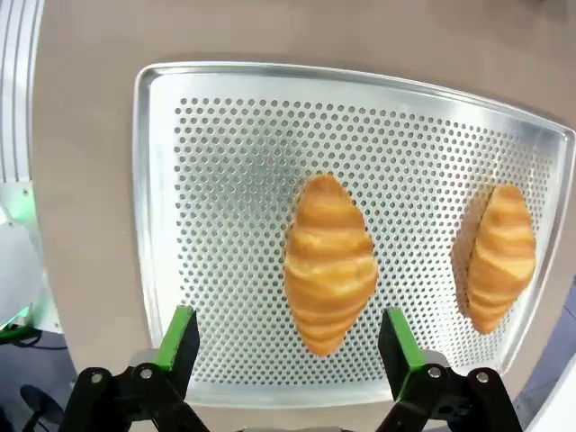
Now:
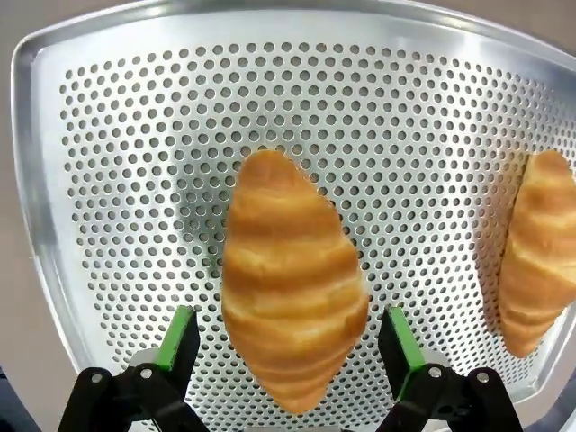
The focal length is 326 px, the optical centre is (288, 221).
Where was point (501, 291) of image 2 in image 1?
[469, 282]
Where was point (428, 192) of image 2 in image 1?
[420, 208]
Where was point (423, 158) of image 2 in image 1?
[418, 186]
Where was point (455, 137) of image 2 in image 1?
[442, 173]
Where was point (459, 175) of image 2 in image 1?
[442, 198]
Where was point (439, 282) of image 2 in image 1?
[424, 270]
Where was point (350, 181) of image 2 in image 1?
[371, 197]
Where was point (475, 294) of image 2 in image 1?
[449, 283]
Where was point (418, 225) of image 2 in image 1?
[411, 229]
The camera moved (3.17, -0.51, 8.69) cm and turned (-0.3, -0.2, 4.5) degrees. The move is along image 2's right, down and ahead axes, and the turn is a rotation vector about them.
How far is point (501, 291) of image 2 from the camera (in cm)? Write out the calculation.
Match in image 1: (469, 282)
Lens distortion: too large to triangulate
Estimated depth ≈ 17.6 cm
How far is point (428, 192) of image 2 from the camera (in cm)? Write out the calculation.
Match in image 1: (420, 208)
Lens distortion: too large to triangulate
Estimated depth ≈ 16.4 cm
